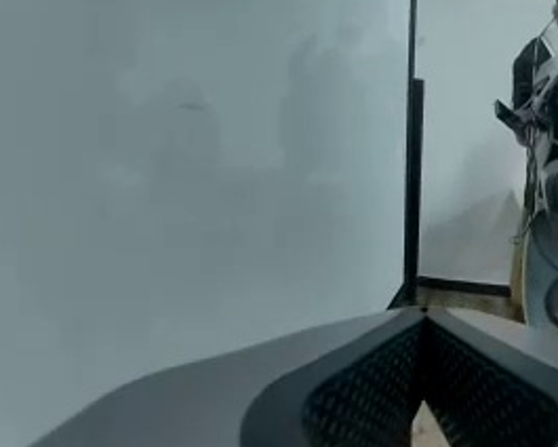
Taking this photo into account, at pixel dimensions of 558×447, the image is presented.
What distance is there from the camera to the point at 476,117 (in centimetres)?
143.3

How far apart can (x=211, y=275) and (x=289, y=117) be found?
0.102 meters

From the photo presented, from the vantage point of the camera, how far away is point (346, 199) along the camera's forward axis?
280mm

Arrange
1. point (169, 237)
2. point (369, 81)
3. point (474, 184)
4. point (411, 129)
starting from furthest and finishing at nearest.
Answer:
point (474, 184) → point (411, 129) → point (369, 81) → point (169, 237)

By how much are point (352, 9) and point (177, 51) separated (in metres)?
0.180

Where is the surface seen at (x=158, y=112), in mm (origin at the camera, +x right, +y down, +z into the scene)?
(-50, -42, 131)

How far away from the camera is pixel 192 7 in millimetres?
127

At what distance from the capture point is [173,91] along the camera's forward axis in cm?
13.3

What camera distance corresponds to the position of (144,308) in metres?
0.142

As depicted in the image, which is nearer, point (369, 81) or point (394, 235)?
point (369, 81)

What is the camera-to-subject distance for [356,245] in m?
0.315

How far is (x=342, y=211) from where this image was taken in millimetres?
278

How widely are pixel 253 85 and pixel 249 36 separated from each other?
0.026 m

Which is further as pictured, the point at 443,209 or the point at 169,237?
the point at 443,209

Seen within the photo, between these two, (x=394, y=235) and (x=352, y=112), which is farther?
(x=394, y=235)

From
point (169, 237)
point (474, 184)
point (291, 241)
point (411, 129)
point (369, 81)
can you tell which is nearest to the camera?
point (169, 237)

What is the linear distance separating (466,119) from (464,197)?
458mm

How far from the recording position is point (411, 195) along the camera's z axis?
17.42 inches

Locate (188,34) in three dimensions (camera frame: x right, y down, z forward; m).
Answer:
(-0.044, -0.077, 0.130)

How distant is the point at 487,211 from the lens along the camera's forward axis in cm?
151.3

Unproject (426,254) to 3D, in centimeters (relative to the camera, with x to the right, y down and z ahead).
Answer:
(85.4, 21.4, 179.4)

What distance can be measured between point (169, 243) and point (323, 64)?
0.517ft

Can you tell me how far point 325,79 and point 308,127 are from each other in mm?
41
